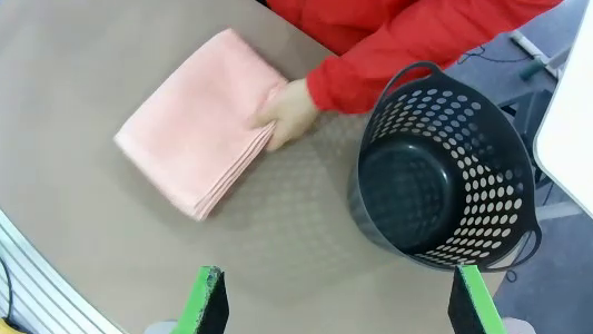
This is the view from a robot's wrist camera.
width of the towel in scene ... 26.2cm
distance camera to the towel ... 58.9cm
